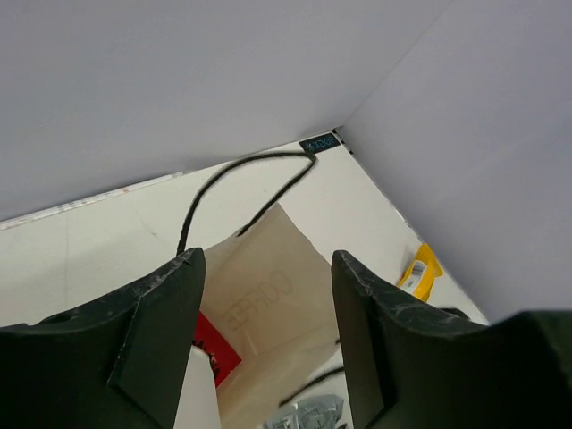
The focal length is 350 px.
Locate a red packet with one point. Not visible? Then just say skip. (215, 351)
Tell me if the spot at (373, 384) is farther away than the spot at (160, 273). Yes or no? No.
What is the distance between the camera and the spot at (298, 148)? 0.657 metres.
